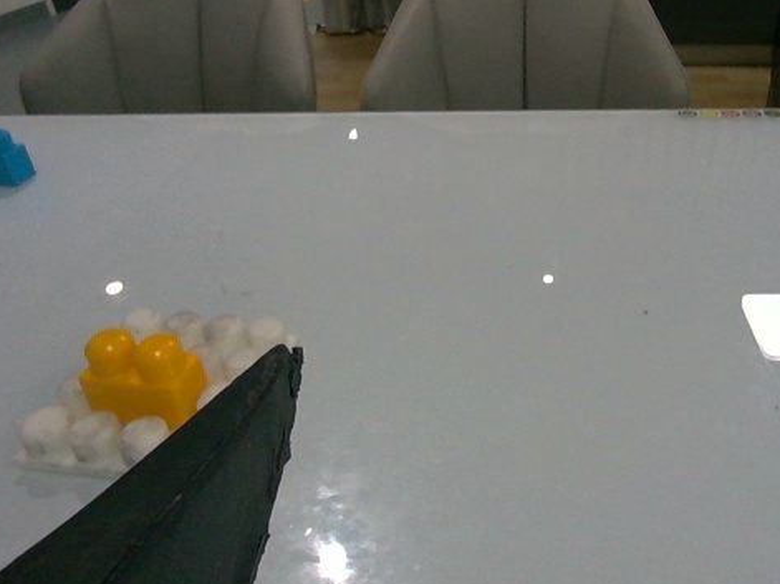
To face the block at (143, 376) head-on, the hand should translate 213 mm left and 212 mm down.
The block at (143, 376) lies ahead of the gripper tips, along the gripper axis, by 208 mm.
